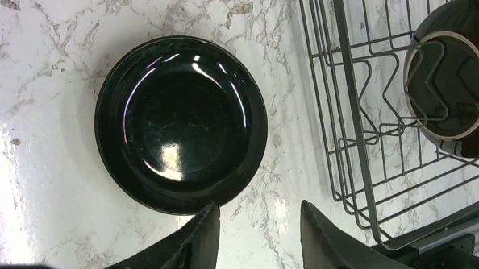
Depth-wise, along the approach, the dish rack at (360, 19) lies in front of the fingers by 307 mm.
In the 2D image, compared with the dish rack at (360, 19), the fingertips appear lower.
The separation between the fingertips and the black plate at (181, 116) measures 159 mm.
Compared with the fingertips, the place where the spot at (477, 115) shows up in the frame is higher.
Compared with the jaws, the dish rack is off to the right.
